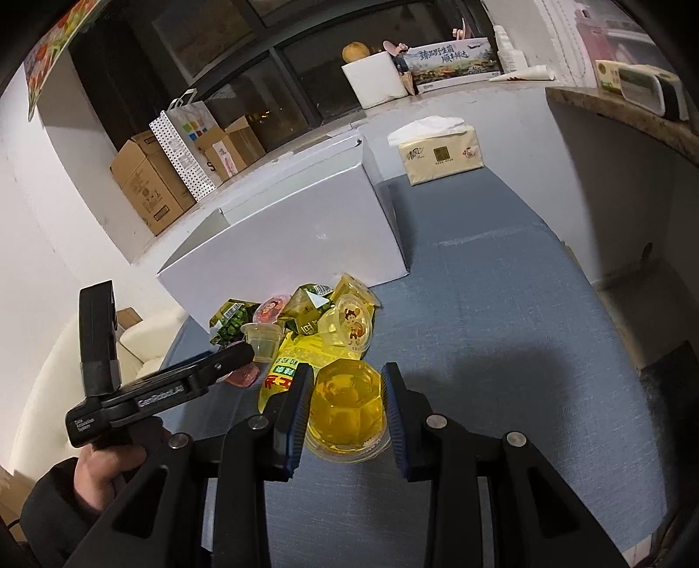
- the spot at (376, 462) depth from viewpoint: 0.148 meters
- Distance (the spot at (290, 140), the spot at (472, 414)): 1.138 meters
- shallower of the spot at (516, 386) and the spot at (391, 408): The spot at (391, 408)
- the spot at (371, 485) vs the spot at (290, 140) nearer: The spot at (371, 485)
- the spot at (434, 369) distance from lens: 0.179 meters
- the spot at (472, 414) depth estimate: 0.144 meters
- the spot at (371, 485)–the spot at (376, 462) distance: 0.016 meters
